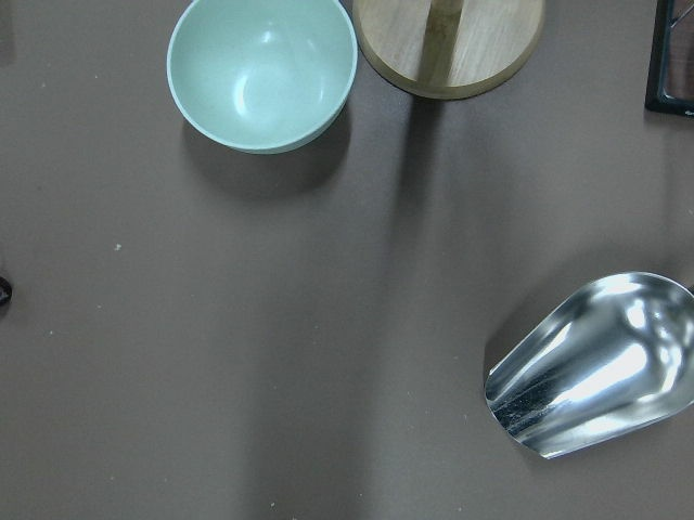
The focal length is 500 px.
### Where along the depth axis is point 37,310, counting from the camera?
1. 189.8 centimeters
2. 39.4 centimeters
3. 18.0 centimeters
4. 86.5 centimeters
2. 39.4 centimeters

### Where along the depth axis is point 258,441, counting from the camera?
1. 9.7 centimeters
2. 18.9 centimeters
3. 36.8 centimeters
3. 36.8 centimeters

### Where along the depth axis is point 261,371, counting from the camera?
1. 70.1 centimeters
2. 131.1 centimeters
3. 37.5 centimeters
3. 37.5 centimeters

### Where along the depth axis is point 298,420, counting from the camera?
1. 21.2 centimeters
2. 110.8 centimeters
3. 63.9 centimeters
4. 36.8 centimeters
4. 36.8 centimeters

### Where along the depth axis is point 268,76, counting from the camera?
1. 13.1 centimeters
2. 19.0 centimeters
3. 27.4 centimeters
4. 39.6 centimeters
4. 39.6 centimeters

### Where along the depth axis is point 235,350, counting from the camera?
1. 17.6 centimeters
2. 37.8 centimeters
2. 37.8 centimeters

